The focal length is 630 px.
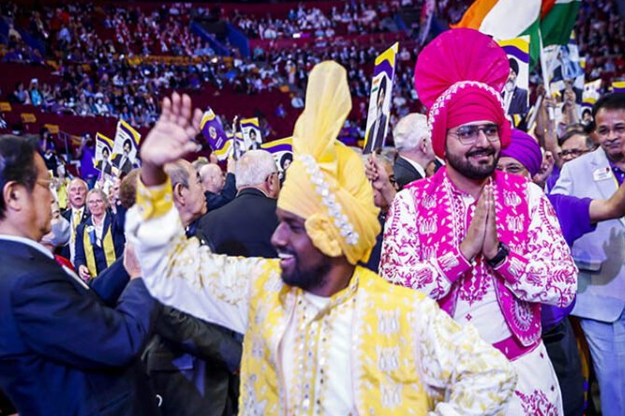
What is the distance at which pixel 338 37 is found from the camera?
30.4 metres

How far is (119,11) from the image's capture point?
28.4m

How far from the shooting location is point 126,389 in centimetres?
209

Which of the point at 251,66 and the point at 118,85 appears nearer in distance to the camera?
the point at 118,85

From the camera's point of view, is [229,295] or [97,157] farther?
[97,157]

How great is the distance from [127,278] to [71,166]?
15.8 meters

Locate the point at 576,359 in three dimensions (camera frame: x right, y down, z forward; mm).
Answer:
(1282, 734, 2993)

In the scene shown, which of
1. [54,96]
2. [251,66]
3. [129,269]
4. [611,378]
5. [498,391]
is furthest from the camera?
[251,66]

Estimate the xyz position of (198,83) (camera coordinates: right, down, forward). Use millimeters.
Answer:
(-4491, -4874, 24828)

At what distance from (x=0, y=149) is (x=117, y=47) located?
86.0 feet

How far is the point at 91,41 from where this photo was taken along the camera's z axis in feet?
84.1

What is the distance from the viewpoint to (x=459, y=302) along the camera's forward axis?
7.64ft

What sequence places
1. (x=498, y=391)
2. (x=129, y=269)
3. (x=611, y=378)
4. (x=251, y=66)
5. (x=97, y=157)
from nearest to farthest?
1. (x=498, y=391)
2. (x=129, y=269)
3. (x=611, y=378)
4. (x=97, y=157)
5. (x=251, y=66)

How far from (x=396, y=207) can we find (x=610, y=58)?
25580 millimetres

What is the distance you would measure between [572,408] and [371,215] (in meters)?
1.79

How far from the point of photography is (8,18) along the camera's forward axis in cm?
2401

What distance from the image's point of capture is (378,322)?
171 centimetres

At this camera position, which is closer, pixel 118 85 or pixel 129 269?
pixel 129 269

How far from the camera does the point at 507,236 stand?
92.0 inches

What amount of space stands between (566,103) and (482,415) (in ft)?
16.4

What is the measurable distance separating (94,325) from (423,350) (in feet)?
3.26

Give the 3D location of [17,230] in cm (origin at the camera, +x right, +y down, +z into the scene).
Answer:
(-96, 8, 205)

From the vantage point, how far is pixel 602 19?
27236 millimetres
